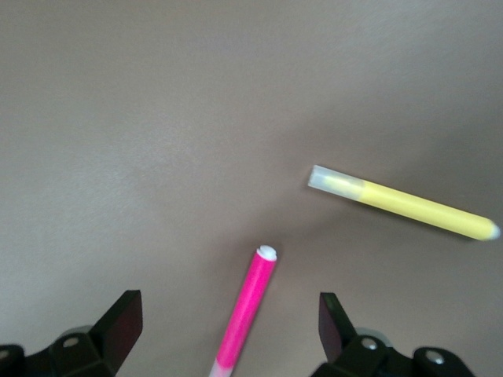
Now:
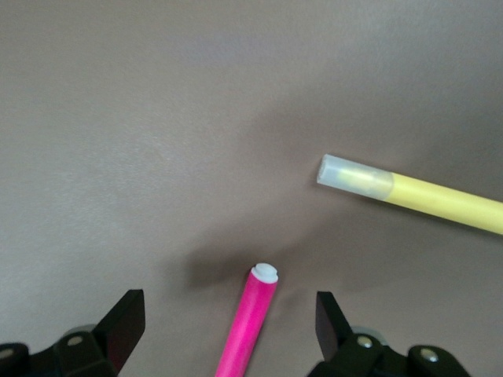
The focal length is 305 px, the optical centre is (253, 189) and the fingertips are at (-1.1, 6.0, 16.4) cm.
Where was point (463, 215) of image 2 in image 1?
[418, 215]
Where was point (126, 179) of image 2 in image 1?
[163, 178]
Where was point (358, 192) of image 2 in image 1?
[339, 194]
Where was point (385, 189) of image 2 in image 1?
[357, 192]
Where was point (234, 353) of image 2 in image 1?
[236, 330]
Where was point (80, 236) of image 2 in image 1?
[124, 221]
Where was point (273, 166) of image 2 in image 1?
[275, 172]
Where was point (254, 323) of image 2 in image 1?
[254, 299]
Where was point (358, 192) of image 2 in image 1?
[338, 193]
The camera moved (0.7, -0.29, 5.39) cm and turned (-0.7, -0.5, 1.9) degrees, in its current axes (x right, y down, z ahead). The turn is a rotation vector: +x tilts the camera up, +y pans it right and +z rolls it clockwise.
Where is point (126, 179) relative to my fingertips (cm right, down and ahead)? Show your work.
Same point in image 1: (163, 178)
Lens distortion: small
Corrected for the turn = (163, 178) rotated by (0.7, 0.5, -1.9) degrees = (165, 177)
Shift in x = 165 − 126 = 39 px
Pixels from centre = 165 − 253 = -88 px
Depth = (focal length × move right − pixels from centre × move ahead) / shift = (305 × 0.7 − (-88) × 5.39) / 39 = (213.5 − (-474.32)) / 39 = 687.82 / 39 = 17.6 cm
Right of the camera = (x − centre x) × depth / focal length = (126 − 253) × 17.6 / 305 = -7.3 cm
Down from the camera = (y − centre y) × depth / focal length = (179 − 189) × 17.6 / 305 = -0.6 cm
From the fingertips = (right, down, depth) − fingertips = (-7.3, -0.6, 17.6) − (-1.1, 6.0, 16.4) = (-6.2, -6.6, 1.2) cm
Between the fingers? no
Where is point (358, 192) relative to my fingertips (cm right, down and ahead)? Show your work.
Same point in image 1: (339, 194)
Lens distortion: small
Corrected for the turn = (339, 194) rotated by (0.7, 0.5, -1.9) degrees = (342, 187)
Shift in x = 342 − 358 = -16 px
Pixels from centre = 342 − 253 = 89 px
Depth = (focal length × move right − pixels from centre × move ahead) / shift = (305 × 0.7 − 89 × 5.39) / (-16) = (213.5 − 479.71) / (-16) = -266.21 / (-16) = 16.6 cm
Right of the camera = (x − centre x) × depth / focal length = (358 − 253) × 16.6 / 305 = 5.7 cm
Down from the camera = (y − centre y) × depth / focal length = (192 − 189) × 16.6 / 305 = 0.2 cm
From the fingertips = (right, down, depth) − fingertips = (5.7, 0.2, 16.6) − (-1.1, 6.0, 16.4) = (6.8, -5.8, 0.2) cm
Between the fingers? no
